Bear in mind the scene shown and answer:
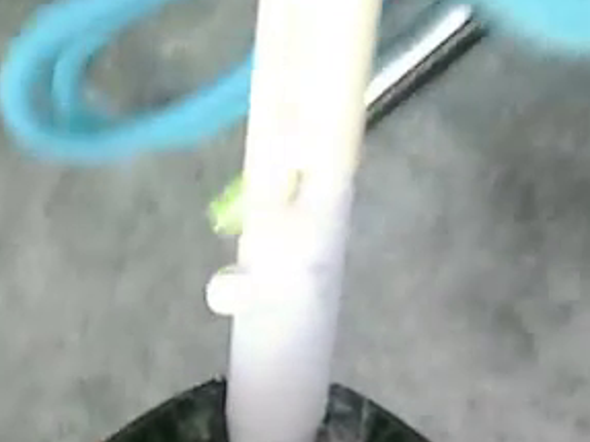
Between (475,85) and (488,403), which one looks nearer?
(475,85)

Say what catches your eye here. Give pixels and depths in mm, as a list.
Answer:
- white pen (313, 83): 105 mm

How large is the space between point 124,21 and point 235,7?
0.069 feet

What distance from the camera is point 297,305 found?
0.115 metres

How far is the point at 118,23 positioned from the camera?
0.176 m

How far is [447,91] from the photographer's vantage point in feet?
0.581

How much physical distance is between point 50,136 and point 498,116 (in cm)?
8.8

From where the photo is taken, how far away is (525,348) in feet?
0.652

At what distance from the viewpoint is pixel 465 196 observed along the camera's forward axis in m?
0.185

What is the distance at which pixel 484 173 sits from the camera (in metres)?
0.183

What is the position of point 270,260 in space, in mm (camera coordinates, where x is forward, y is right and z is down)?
(113, -3, 5)

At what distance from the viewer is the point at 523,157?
0.181 meters

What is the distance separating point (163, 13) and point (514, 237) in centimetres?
8.2

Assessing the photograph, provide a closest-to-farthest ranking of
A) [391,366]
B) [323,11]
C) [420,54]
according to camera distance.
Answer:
[323,11]
[420,54]
[391,366]

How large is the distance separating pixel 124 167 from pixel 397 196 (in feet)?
0.181

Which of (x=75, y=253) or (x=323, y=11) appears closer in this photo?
(x=323, y=11)

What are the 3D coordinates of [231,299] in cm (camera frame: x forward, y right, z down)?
(11.8, -0.8, 1.0)

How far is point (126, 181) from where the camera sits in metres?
0.189
